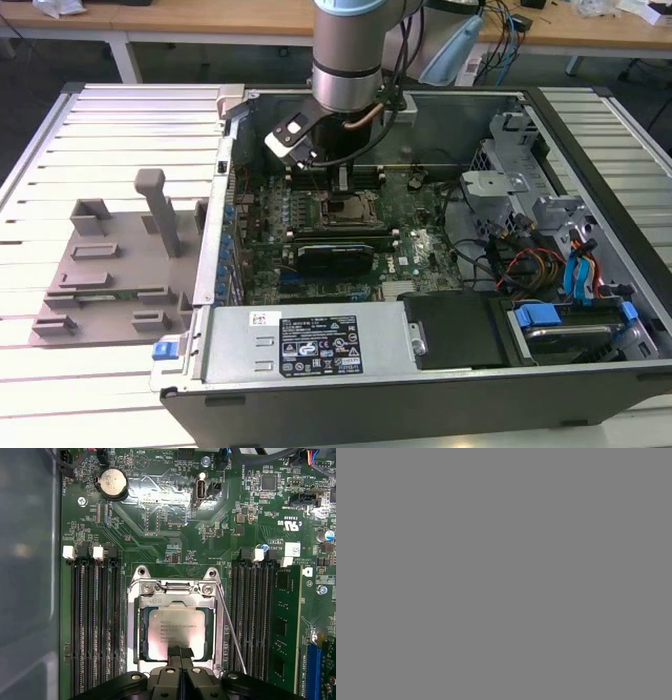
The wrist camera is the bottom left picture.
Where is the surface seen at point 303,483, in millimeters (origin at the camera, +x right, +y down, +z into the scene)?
(111, -76, 168)

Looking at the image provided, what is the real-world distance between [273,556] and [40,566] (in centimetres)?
16.2

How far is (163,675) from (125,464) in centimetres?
15.1

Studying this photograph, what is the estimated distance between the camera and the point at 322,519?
0.170 metres

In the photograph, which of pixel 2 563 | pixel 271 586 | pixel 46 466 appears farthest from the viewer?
pixel 271 586

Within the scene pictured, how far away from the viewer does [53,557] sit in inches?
6.04

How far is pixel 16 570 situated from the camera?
11.4cm

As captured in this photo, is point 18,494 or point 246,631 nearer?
point 18,494

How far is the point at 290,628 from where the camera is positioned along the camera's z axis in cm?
14.4

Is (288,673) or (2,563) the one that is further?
(288,673)

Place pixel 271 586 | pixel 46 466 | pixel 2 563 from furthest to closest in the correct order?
pixel 271 586, pixel 46 466, pixel 2 563

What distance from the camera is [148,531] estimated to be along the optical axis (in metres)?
0.163

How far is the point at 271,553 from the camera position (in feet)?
0.490

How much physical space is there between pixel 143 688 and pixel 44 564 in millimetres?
105

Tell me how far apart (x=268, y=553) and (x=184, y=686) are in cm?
10.7

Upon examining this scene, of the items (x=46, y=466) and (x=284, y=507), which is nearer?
(x=46, y=466)

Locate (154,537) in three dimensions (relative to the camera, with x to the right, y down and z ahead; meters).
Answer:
(-0.010, -0.031, 0.163)

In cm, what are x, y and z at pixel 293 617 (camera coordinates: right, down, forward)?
(8.6, 2.8, 14.1)

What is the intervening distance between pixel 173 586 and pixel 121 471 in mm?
95

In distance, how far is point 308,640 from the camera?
173 millimetres

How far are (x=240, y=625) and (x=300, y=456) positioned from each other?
138mm

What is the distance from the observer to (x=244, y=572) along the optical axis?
0.163 m

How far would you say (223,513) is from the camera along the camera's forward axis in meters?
0.165
